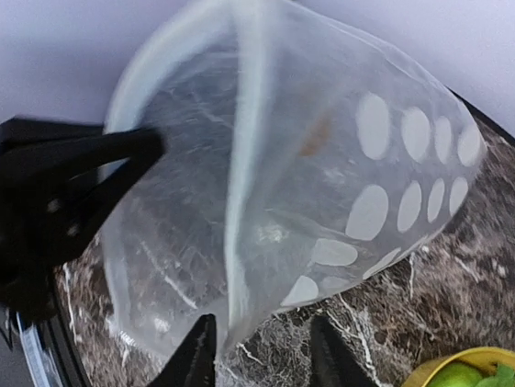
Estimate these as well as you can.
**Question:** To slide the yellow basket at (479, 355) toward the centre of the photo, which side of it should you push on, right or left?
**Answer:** right

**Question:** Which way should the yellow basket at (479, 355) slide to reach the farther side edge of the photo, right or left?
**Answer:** left

